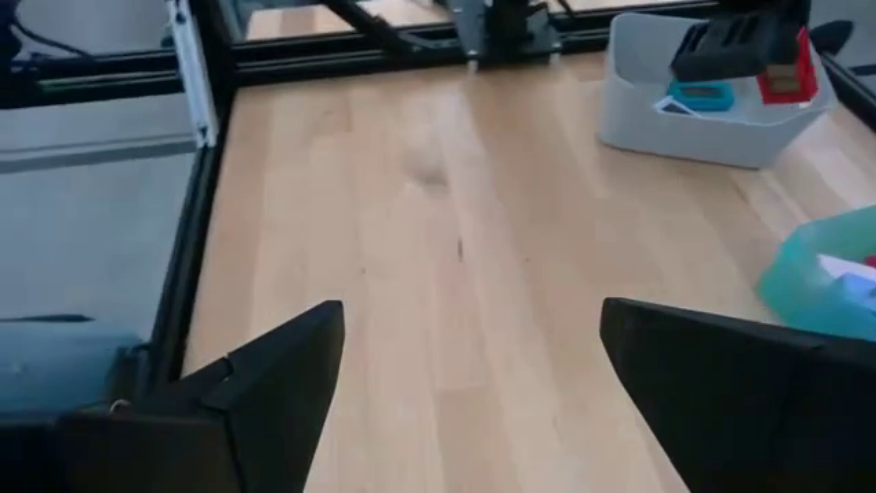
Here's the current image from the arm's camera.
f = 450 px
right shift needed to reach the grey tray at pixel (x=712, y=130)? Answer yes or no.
Yes

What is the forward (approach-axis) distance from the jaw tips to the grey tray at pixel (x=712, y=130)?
0.342 metres ahead.

